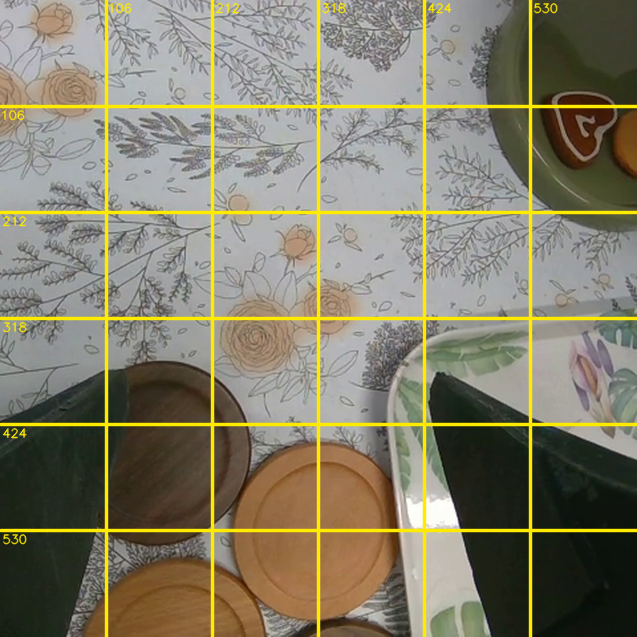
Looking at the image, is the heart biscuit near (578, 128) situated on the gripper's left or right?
Right.
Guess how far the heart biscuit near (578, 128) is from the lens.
12.1 inches.
